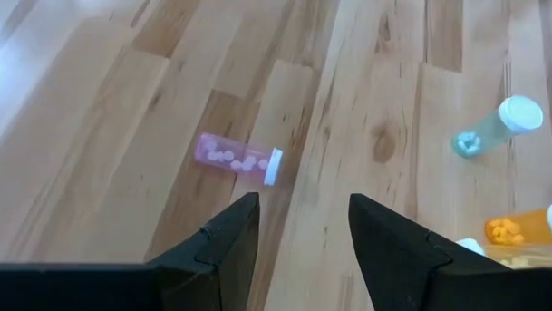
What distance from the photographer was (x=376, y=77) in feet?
0.892

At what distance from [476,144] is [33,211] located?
1.133ft

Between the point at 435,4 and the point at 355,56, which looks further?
the point at 435,4

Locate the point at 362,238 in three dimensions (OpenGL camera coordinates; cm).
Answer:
(2.7, -2.6, -9.2)

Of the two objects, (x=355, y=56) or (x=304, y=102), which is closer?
(x=304, y=102)

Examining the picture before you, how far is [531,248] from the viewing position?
0.733 ft

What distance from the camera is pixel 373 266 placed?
85 mm

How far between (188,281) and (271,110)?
0.218 metres

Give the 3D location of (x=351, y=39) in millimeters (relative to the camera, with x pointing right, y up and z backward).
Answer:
(74, 114, -285)

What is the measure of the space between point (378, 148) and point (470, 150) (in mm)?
79

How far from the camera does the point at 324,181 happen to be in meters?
0.233

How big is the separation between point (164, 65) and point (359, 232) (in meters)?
0.230

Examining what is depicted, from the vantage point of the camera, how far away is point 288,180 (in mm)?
231

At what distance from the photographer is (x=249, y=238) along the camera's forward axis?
8.3 cm

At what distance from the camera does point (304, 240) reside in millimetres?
216

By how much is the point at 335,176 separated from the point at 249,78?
11.4cm

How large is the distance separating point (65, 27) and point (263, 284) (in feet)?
0.910

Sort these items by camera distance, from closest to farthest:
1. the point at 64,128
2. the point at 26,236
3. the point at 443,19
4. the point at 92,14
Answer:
the point at 26,236 < the point at 64,128 < the point at 92,14 < the point at 443,19

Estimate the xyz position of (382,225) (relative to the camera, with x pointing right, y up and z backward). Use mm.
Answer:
(29, -19, -79)

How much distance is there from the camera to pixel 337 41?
28.3 cm

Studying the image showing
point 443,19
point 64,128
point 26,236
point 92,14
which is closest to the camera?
point 26,236

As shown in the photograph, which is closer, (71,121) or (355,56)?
(71,121)

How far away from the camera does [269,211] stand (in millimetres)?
222
